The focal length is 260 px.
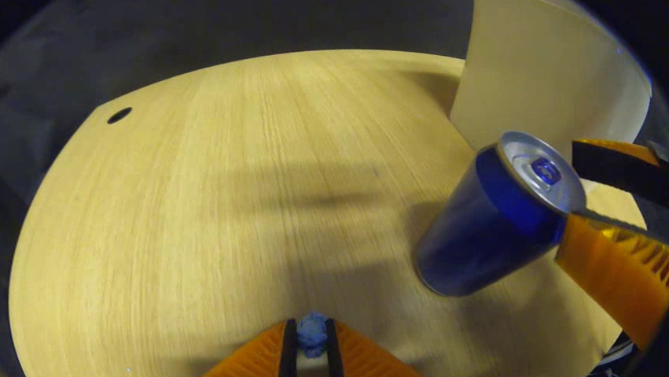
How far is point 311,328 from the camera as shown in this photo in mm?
106

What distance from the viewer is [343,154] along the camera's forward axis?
21.7 cm

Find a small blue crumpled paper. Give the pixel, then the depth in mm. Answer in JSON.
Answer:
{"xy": [311, 333], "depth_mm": 103}

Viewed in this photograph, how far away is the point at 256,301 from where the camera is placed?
127 mm

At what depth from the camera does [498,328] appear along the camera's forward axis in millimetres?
118

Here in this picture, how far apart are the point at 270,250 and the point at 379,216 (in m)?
0.08

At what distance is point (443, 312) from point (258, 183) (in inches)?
6.59

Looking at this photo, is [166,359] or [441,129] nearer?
[166,359]

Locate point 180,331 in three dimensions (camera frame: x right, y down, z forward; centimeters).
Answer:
(-9.1, 9.5, 10.6)

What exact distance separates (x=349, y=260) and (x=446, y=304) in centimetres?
7.2

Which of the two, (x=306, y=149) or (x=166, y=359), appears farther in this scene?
(x=306, y=149)

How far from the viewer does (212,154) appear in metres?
0.21

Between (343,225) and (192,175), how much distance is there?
0.446 feet

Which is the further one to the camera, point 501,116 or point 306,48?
point 306,48

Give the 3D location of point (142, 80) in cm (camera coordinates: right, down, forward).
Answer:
(-36.1, -26.0, 34.5)

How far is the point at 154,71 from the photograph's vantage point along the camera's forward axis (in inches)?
13.49

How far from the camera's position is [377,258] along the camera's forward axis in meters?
0.15

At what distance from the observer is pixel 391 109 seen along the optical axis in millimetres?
279
